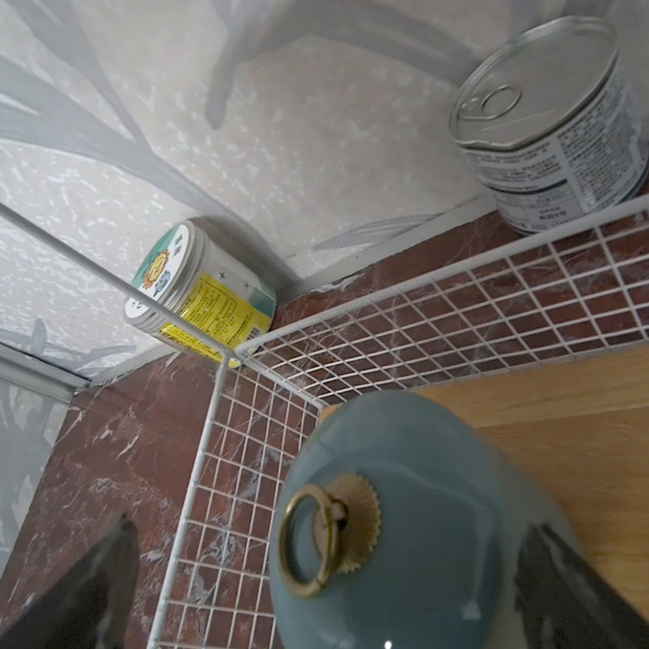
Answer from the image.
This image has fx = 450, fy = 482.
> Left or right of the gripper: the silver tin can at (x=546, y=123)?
Right
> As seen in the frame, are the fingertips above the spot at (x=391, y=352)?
No
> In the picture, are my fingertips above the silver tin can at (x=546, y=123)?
No
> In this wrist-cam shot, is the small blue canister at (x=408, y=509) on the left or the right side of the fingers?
Right
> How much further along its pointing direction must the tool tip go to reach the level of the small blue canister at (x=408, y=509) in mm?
13 mm
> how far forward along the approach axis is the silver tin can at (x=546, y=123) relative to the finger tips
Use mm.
135 mm
